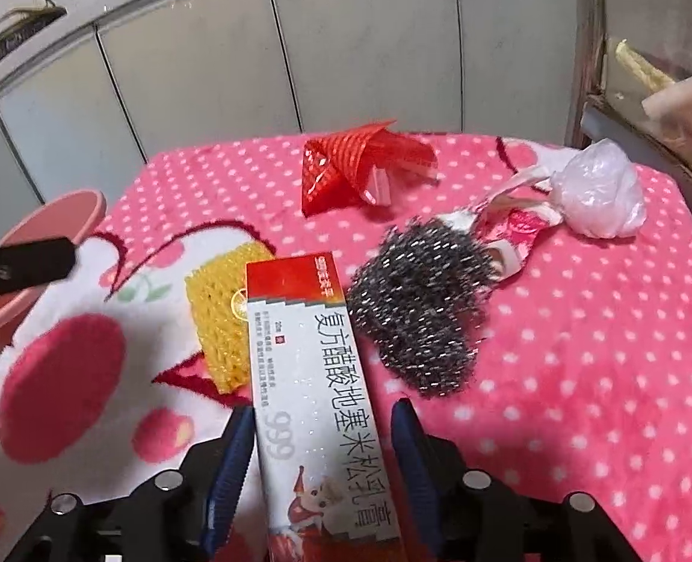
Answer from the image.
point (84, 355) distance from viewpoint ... 7.0 inches
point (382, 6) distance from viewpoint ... 24.7 inches
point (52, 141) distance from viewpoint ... 27.1 inches
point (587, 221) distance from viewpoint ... 7.4 inches
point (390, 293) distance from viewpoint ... 5.2 inches
